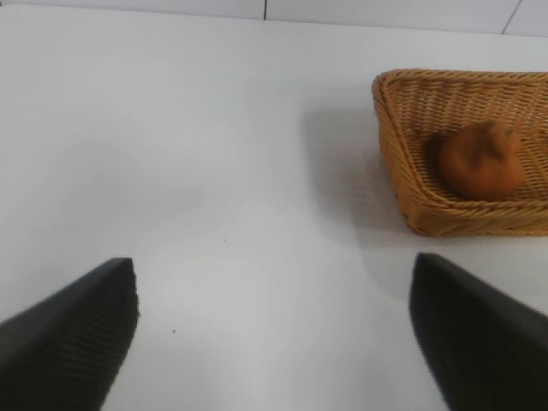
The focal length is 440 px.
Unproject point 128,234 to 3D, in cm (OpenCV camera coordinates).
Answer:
(-14.4, 3.8, 42.3)

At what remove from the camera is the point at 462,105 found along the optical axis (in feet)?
1.702

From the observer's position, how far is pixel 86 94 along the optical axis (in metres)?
0.537

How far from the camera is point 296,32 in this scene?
66.6cm

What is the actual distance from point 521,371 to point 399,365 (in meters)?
0.322

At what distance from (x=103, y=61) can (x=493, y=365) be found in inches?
23.58

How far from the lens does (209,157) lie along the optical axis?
0.495 metres

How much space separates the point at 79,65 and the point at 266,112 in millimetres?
248

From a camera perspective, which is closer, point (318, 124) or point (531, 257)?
point (531, 257)

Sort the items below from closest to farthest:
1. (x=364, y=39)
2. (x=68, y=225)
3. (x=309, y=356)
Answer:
(x=309, y=356), (x=68, y=225), (x=364, y=39)

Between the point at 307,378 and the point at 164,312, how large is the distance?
0.131 metres

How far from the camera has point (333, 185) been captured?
0.487 metres

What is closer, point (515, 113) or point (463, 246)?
point (463, 246)

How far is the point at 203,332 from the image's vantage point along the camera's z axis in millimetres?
371

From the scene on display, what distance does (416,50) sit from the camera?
0.672m

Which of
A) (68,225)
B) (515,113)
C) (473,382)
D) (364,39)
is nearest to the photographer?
(473,382)

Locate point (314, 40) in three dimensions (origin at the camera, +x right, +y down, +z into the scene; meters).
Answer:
(0.052, -0.227, 0.658)

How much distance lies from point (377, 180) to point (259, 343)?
0.228m

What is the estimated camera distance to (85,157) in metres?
0.476

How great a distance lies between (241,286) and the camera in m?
0.401

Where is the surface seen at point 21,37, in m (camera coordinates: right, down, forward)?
(-0.342, -0.208, 0.592)

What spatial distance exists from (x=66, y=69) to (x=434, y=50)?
52.0cm
